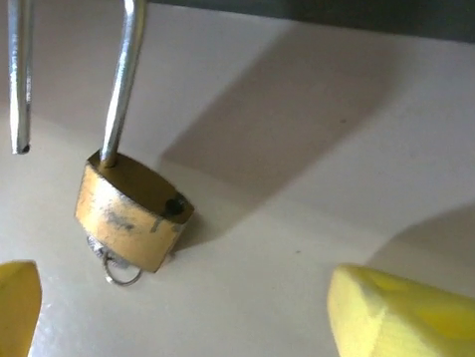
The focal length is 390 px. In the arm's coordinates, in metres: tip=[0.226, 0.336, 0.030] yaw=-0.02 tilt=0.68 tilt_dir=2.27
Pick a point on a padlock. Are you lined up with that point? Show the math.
Padlock: at (131, 217)
Spot straight below the gripper: (217, 260)
Gap right in the picture ≈ -0.014 m
Gap up in the picture ≈ 0.015 m
Picture right, in the arm's axes = (cos(yaw), sin(yaw)) = (cos(-0.02), sin(-0.02)) = (1.000, -0.020)
Picture up, in the arm's axes = (-sin(yaw), cos(yaw)) = (0.020, 1.000)
Move = gap right * picture right + gap up * picture up = -0.014 * (1.000, -0.020) + 0.015 * (0.020, 1.000) = (-0.014, 0.015) m
Target = tip + move = (0.226, 0.336) + (-0.014, 0.015) = (0.212, 0.351) m
Length of the move = sqrt((-0.014)^2 + 0.015^2) = 0.021 m
Lined up (within 0.02 m)? 0.021 >= 0.02, so no
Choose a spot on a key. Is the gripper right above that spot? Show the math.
Key: at (116, 272)
Spot straight below the gripper: (217, 260)
Gap right in the picture ≈ -0.036 m
Gap up in the picture ≈ -0.009 m
Picture right, in the arm's axes = (cos(yaw), sin(yaw)) = (cos(-0.02), sin(-0.02)) = (1.000, -0.020)
Picture up, in the arm's axes = (-sin(yaw), cos(yaw)) = (0.020, 1.000)
Move = gap right * picture right + gap up * picture up = -0.036 * (1.000, -0.020) + (-0.009) * (0.020, 1.000) = (-0.036, -0.008) m
Target = tip + move = (0.226, 0.336) + (-0.036, -0.008) = (0.190, 0.328) m
Length of the move = sqrt((-0.036)^2 + (-0.008)^2) = 0.037 m
Lined up (within 0.02 m)? 0.037 >= 0.02, so no
